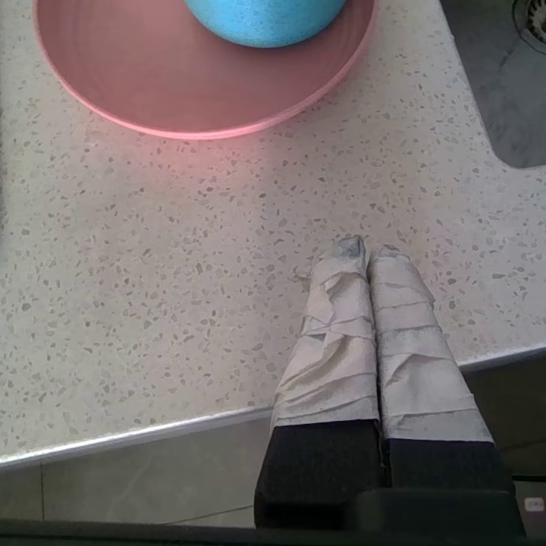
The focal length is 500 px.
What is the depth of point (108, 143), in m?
0.298
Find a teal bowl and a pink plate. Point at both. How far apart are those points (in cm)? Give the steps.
Teal bowl: pixel (260, 23), depth: about 28.1 cm
Pink plate: pixel (169, 80), depth: about 30.1 cm
Difference in the image plane: about 6.3 cm
Depth difference = 30.1 - 28.1 = 2.0 cm
Total distance = sqrt(difference in the image plane^2 + depth difference^2) = sqrt(6.3^2 + 2.0^2) = 6.6 cm
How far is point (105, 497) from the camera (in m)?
1.115
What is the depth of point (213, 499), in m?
1.109
